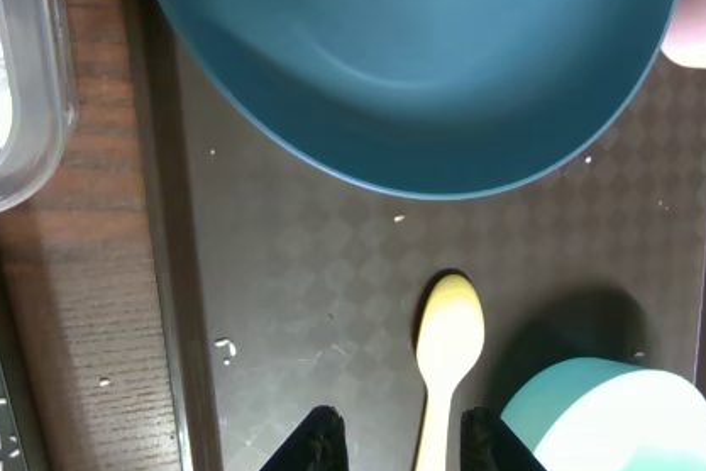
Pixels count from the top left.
Seen from the wrist camera, the brown tray near column 300, row 258 is offset from the fingertips by 40 millimetres left.
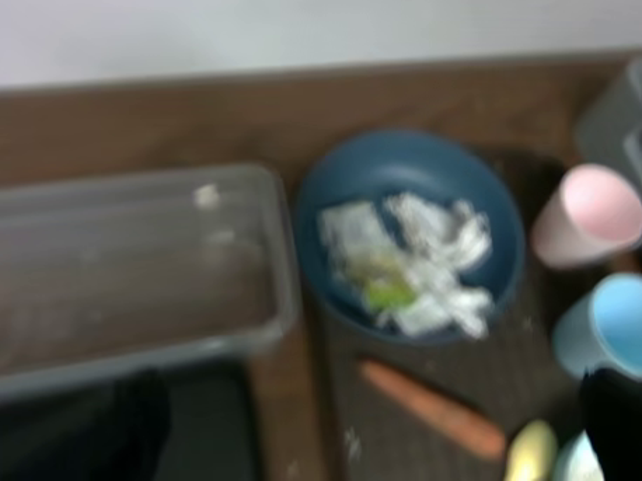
Seen from the wrist camera, the light blue plastic cup near column 620, row 333 is offset from the fingertips by 212 millimetres right.
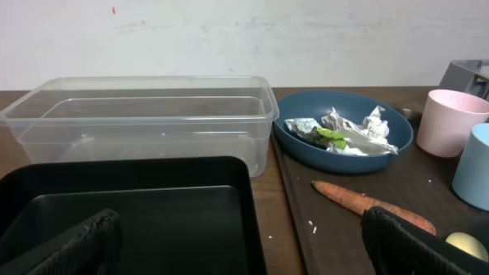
Seen from the wrist camera, the black tray near column 181, row 200 is offset from the fingertips by 70 millimetres left.
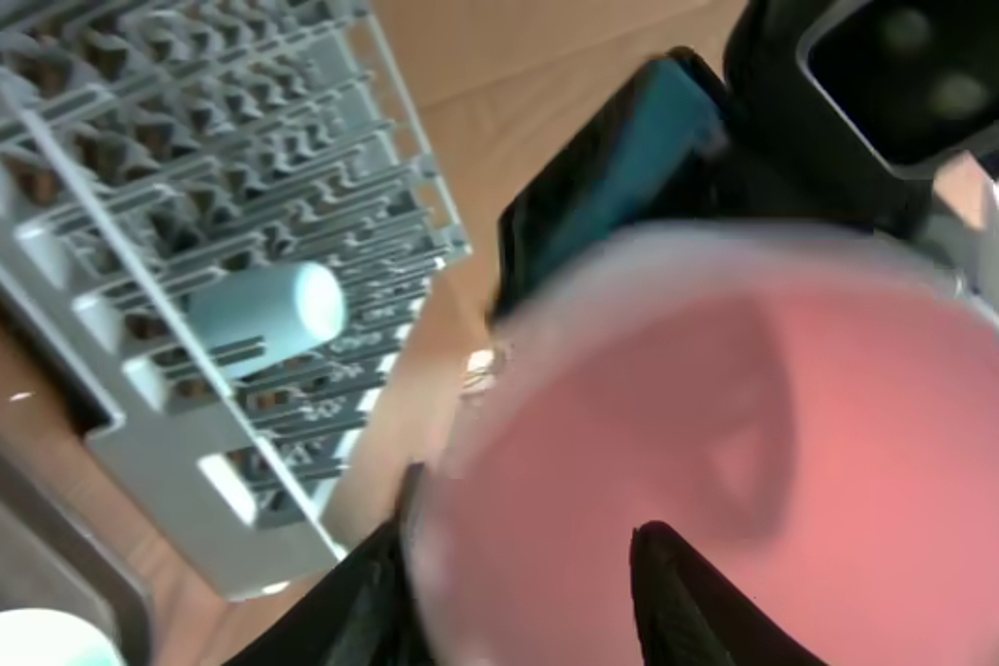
Seen from the wrist camera, the brown tray near column 10, row 554 is offset from the fingertips by 249 millimetres left.
